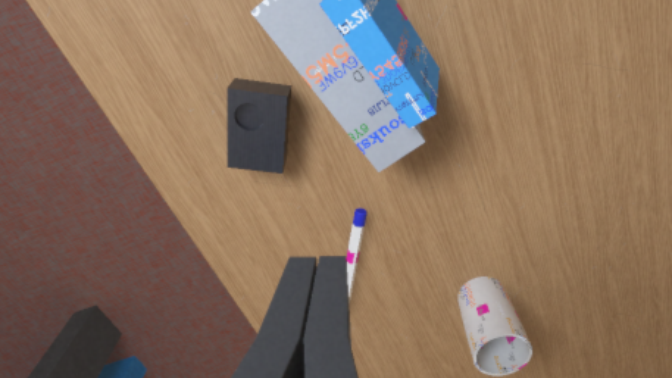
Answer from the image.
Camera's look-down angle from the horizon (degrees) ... 62
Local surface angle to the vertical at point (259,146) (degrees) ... 90
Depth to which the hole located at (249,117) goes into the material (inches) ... 0.2
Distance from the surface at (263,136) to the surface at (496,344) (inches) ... 11.2
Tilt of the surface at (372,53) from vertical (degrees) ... 77
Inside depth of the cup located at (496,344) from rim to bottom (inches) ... 2.7
